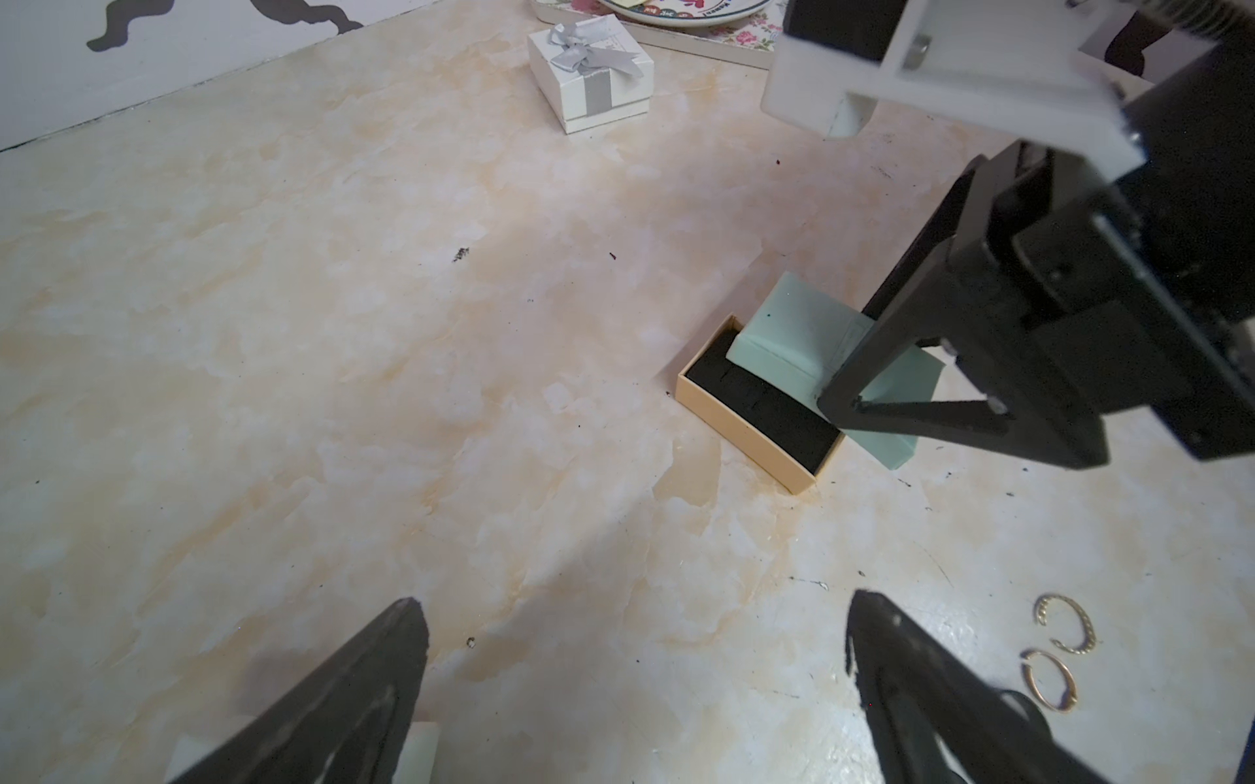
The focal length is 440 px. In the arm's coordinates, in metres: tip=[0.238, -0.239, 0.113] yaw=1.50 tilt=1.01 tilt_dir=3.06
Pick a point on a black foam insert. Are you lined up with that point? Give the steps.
Black foam insert: at (804, 434)
Going straight down, the gripper lands at: (630, 640)
Gap right in the image ≈ 0.082 m
Gap up in the image ≈ 0.077 m
Image right, in the arm's axes = (cos(yaw), sin(yaw)) = (cos(1.50), sin(1.50)) = (0.071, 0.997)
Image up, in the arm's axes = (-sin(yaw), cos(yaw)) = (-0.997, 0.071)
Move = gap right × image right + gap up × image up = 0.082 × (0.071, 0.997) + 0.077 × (-0.997, 0.071) = (-0.071, 0.087) m
New position = tip + move = (0.238, -0.239) + (-0.071, 0.087) = (0.167, -0.152) m
Distance to move = √((-0.071)² + 0.087²) = 0.112 m
Lined up (within 0.02 m)? 0.112 ≥ 0.02, so no
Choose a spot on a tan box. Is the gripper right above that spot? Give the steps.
Tan box: at (699, 401)
Going straight down, the gripper lands at: (630, 640)
Gap right in the image ≈ 0.036 m
Gap up in the image ≈ 0.098 m
Image right, in the arm's axes = (cos(yaw), sin(yaw)) = (cos(1.50), sin(1.50)) = (0.071, 0.997)
Image up, in the arm's axes = (-sin(yaw), cos(yaw)) = (-0.997, 0.071)
Move = gap right × image right + gap up × image up = 0.036 × (0.071, 0.997) + 0.098 × (-0.997, 0.071) = (-0.095, 0.043) m
New position = tip + move = (0.238, -0.239) + (-0.095, 0.043) = (0.143, -0.196) m
Distance to move = √((-0.095)² + 0.043²) = 0.104 m
Lined up (within 0.02 m)? 0.104 ≥ 0.02, so no
